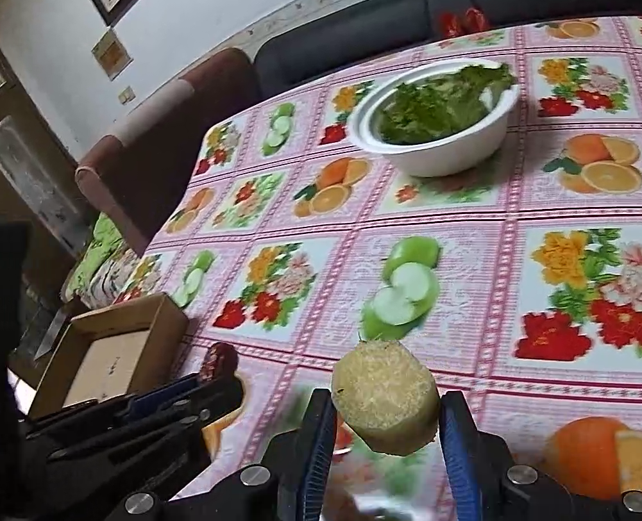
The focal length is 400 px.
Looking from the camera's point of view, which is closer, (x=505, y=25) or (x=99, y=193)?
(x=505, y=25)

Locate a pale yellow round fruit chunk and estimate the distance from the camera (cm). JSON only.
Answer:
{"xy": [383, 404], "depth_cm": 10.3}

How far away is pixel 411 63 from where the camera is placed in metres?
0.425

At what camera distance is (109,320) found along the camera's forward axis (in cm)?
39.4

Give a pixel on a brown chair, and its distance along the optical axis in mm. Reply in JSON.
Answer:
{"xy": [163, 128], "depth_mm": 1430}

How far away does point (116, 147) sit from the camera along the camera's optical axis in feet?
4.181

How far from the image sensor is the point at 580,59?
0.997 feet

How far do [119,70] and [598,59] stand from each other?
2703 mm

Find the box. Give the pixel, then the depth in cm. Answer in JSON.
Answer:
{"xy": [118, 352], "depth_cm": 37.9}

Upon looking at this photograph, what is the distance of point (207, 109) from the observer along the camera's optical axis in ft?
5.253

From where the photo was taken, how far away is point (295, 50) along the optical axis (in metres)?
1.475

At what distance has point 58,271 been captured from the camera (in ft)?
9.118

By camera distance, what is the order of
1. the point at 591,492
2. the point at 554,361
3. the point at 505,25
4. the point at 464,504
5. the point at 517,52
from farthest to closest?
the point at 505,25
the point at 517,52
the point at 554,361
the point at 591,492
the point at 464,504

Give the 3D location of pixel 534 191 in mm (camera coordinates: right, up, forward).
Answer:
(148, 52, 247)

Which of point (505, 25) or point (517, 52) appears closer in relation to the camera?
point (517, 52)

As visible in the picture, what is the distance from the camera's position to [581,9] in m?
0.872

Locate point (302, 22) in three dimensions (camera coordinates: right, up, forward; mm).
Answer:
(-128, 1102, 1590)

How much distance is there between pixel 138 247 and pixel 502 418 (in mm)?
1559

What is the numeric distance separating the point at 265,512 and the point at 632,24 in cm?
52.8

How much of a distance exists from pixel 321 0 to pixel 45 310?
292.8 centimetres
